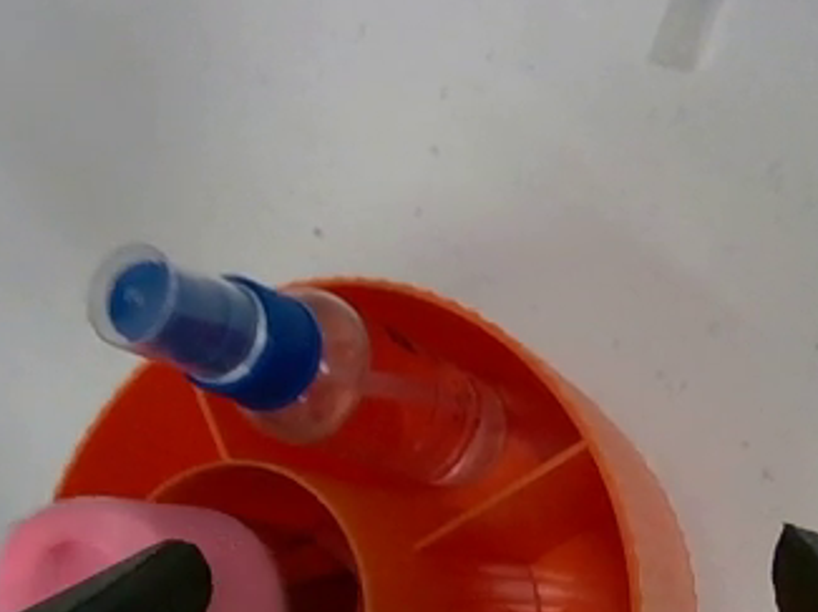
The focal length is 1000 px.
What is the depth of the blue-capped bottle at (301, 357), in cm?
19.9
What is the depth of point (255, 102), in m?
0.357
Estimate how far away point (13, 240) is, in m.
0.386
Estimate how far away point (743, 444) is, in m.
0.277
